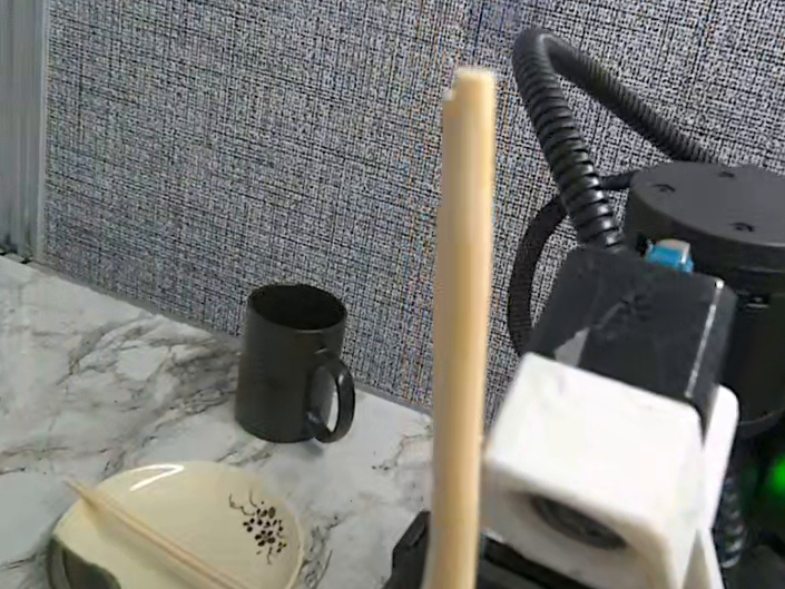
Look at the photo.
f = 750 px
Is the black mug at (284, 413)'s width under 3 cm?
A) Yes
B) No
B
